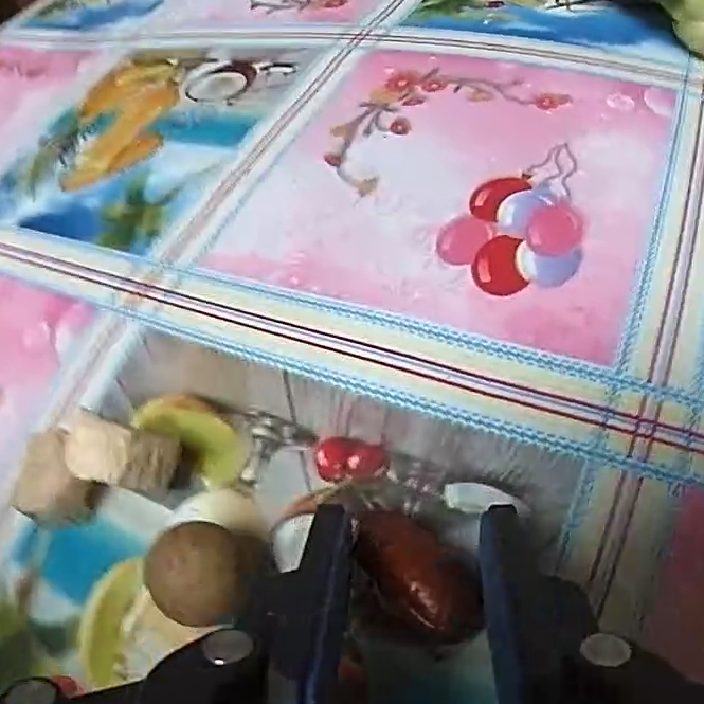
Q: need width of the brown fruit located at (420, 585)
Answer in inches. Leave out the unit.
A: 0.7
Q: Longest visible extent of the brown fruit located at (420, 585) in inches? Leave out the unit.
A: 1.2
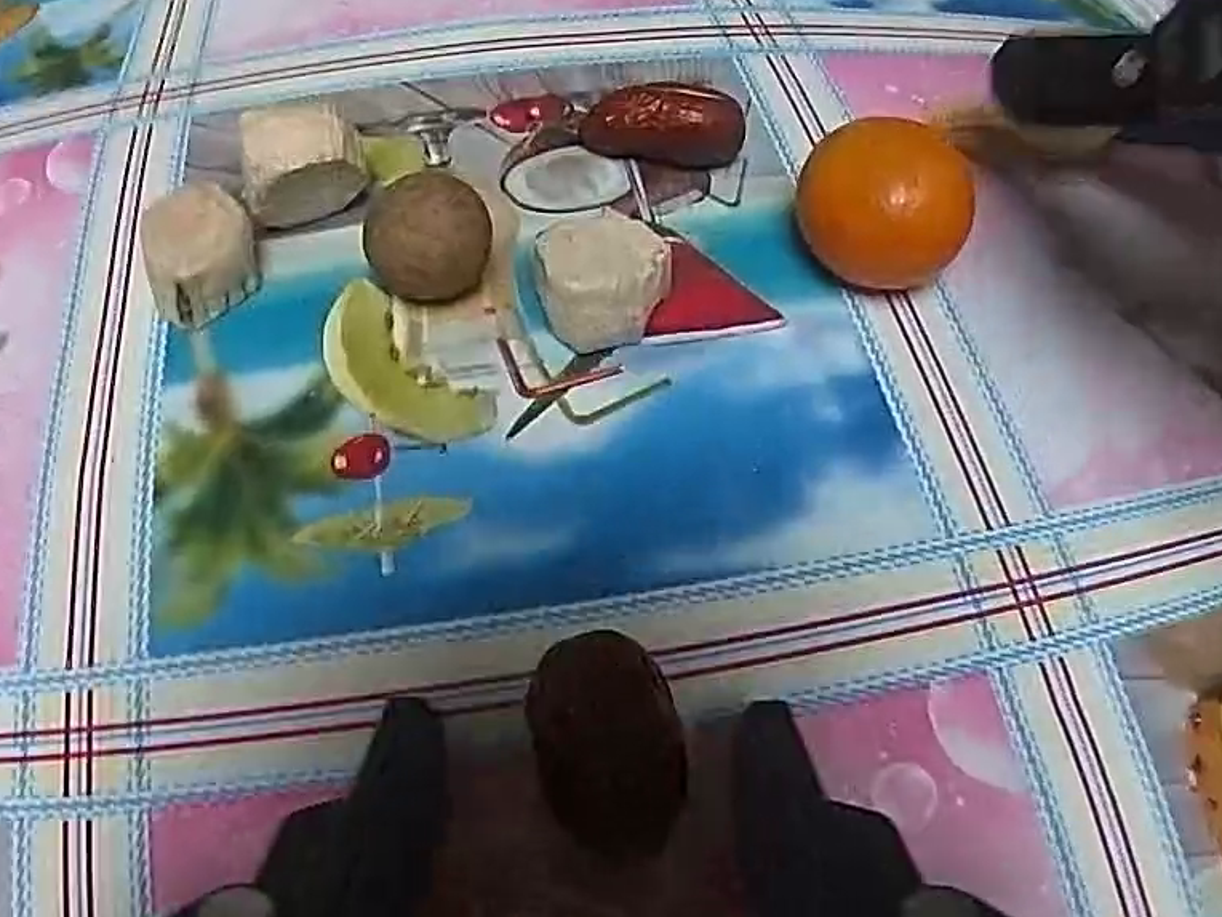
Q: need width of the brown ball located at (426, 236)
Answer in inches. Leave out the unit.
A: 0.9
